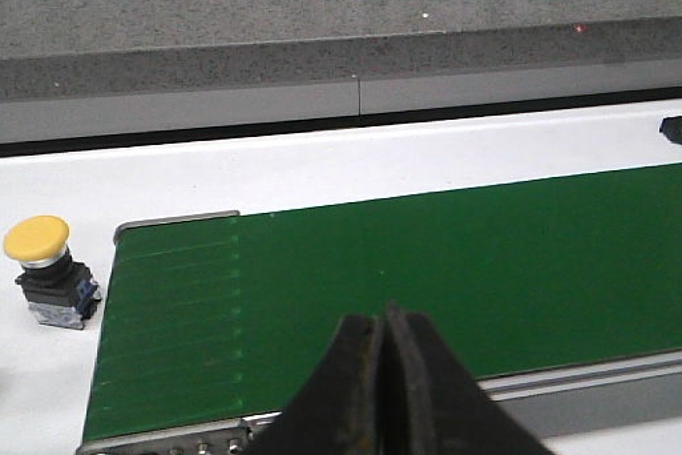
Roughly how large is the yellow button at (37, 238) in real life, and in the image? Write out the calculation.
Physical size ≈ 3.7 cm
Edge pixels: (4, 238), (67, 238)
Size in pixels = 67 − 4 = 63 px
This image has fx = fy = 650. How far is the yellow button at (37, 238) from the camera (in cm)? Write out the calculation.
Distance = focal length × physical size / size in pixels = 650 × 3.7 / 63 = 38.2 cm
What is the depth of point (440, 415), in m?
0.080
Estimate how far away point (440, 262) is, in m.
0.400
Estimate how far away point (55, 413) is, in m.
0.400
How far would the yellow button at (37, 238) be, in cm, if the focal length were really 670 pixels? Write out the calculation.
Distance = focal length × physical size / size in pixels = 670 × 3.7 / 63 = 39.3 cm
